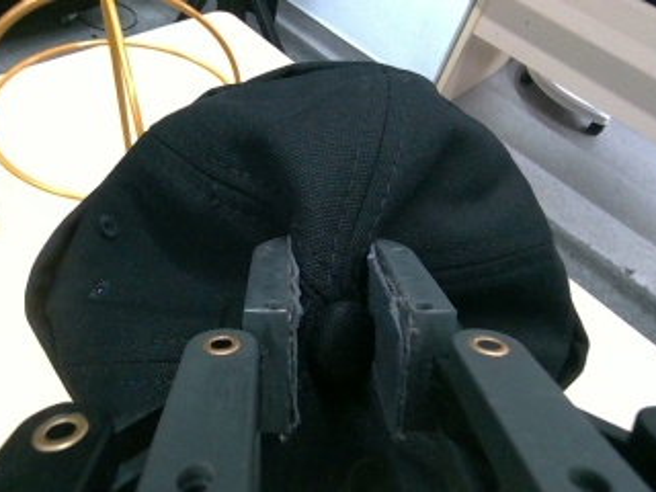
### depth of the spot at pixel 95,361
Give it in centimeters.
12.8

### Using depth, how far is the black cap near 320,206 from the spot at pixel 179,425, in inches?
2.8

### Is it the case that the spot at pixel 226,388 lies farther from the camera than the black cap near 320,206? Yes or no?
No

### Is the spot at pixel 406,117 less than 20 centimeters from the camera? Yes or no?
Yes

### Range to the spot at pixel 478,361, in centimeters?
6.8

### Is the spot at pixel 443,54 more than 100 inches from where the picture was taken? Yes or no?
No

